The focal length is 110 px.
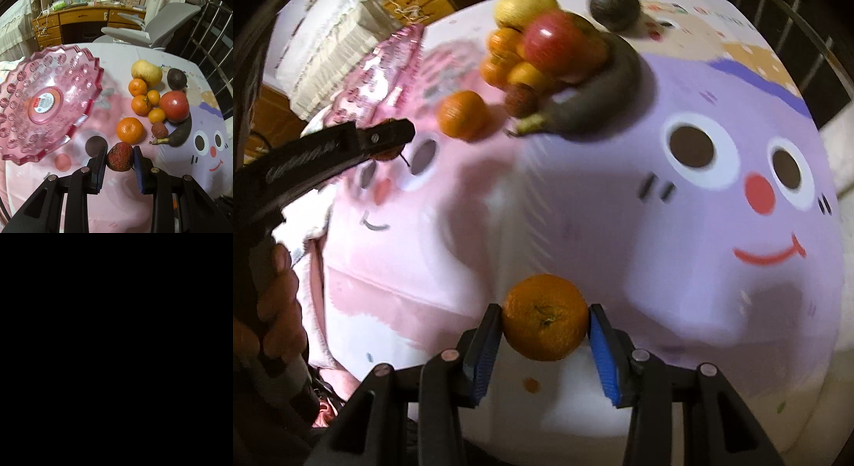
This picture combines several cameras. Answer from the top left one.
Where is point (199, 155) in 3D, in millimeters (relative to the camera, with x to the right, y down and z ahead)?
(201, 92, 200)

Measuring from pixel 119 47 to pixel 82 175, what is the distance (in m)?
0.40

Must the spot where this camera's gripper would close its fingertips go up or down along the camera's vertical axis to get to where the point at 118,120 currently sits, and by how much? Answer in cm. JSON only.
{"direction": "up", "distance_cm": 3.3}

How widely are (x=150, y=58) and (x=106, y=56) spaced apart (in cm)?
14.9

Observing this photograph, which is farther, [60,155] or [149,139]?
[149,139]

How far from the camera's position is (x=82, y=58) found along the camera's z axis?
21.1 centimetres

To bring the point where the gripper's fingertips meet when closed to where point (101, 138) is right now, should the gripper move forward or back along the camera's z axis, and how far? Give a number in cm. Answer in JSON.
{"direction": "forward", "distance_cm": 7.0}

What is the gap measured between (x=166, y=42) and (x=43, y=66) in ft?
2.02

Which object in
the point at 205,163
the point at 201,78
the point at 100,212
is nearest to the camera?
the point at 100,212

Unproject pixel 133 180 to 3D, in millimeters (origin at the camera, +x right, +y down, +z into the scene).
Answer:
(31, 113, 170)

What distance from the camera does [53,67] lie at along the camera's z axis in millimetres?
232

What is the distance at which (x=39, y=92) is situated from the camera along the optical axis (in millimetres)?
225

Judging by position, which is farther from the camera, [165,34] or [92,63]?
[165,34]

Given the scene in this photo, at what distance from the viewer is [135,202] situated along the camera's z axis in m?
0.15

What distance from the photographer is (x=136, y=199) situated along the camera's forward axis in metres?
0.15

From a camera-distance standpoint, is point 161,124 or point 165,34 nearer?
point 161,124

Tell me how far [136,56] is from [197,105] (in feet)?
0.82

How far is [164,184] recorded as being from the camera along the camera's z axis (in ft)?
0.20

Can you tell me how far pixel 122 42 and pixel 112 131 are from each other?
59.0 centimetres

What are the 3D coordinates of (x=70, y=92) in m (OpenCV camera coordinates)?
(-0.101, -0.053, 0.222)

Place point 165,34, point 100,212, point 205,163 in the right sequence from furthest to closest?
point 165,34, point 205,163, point 100,212

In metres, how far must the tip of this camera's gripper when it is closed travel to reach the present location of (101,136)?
0.08

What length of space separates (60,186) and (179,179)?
0.09 meters

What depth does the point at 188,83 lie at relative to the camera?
30.5cm

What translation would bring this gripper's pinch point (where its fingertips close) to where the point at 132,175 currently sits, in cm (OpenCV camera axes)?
(2.7, 6.2, 4.6)

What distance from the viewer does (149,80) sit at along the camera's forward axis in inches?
8.73

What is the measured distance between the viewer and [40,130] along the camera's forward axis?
17.8 cm
